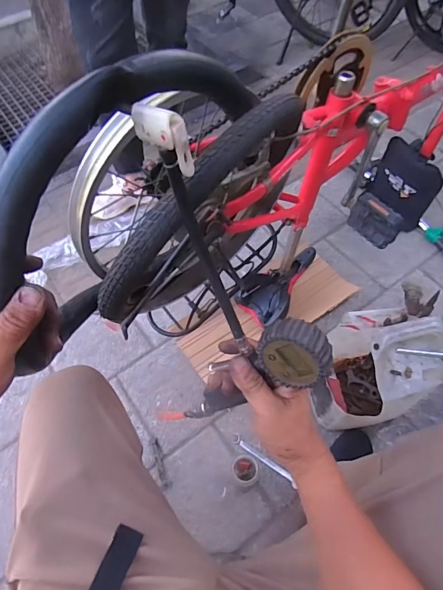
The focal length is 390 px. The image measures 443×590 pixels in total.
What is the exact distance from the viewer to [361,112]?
0.64m

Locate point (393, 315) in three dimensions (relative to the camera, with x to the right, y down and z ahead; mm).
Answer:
(343, 40, 778)

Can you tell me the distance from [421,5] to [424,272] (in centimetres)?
119.9

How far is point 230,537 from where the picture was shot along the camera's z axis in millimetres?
820

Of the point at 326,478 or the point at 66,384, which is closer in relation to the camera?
the point at 326,478

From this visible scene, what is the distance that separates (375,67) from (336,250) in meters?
1.15

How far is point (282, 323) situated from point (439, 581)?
311 mm

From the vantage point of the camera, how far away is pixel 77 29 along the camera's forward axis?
925mm

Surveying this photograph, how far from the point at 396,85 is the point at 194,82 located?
506 mm

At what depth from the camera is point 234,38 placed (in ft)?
5.91

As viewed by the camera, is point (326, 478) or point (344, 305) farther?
point (344, 305)

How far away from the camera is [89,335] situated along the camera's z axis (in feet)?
3.53

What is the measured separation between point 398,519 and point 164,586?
0.873 ft

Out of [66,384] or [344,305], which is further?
[344,305]

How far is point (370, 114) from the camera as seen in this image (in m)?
0.63

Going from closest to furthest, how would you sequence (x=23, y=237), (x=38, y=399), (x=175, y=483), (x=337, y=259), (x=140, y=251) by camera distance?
(x=23, y=237) → (x=140, y=251) → (x=38, y=399) → (x=175, y=483) → (x=337, y=259)

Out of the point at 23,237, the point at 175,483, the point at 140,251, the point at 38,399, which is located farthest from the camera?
the point at 175,483

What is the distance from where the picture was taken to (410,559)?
16.26 inches

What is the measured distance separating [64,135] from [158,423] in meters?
0.78

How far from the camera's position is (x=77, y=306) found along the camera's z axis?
0.47 meters

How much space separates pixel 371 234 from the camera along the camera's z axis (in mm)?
1189

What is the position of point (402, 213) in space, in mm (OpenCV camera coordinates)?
(546, -245, 1178)

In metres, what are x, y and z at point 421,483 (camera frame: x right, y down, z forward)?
(0.221, 0.209, 0.432)
